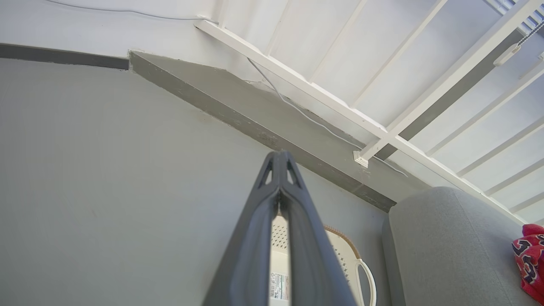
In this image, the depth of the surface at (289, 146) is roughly 81.1cm.
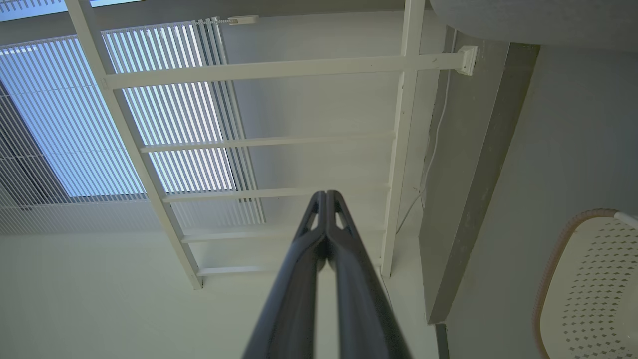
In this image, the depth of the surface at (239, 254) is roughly 109.9cm.
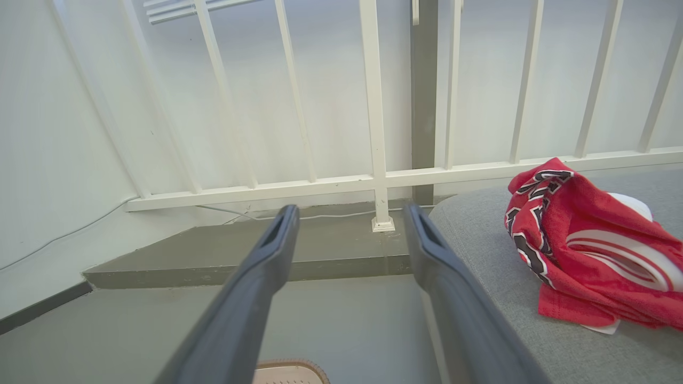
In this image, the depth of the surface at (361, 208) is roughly 100.3cm.
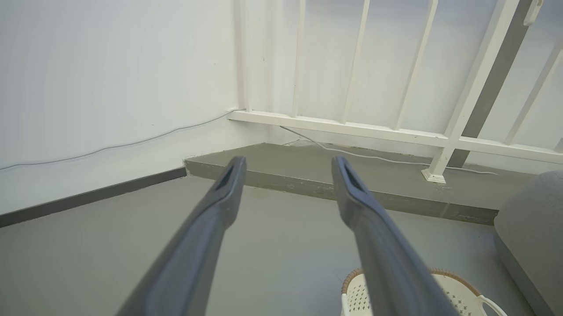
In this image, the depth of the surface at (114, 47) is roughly 59.9cm.
